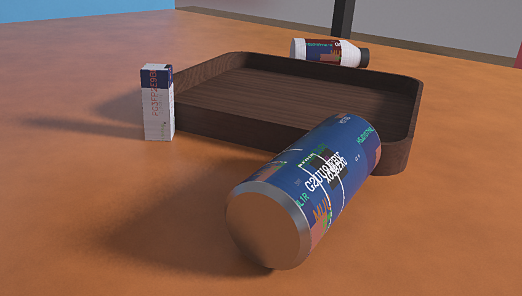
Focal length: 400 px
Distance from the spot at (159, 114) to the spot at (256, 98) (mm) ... 148 millimetres
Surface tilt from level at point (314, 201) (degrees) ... 50°
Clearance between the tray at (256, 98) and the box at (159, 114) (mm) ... 6 millimetres
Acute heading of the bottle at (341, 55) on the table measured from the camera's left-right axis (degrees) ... 5°
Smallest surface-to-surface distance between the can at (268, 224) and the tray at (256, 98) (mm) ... 4 millimetres
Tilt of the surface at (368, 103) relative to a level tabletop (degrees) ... 0°
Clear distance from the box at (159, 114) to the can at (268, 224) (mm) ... 123 millimetres
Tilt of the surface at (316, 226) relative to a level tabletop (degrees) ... 75°
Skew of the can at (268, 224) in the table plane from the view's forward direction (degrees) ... 29°
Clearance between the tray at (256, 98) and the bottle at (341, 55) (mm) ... 7 millimetres
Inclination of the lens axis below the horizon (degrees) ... 26°
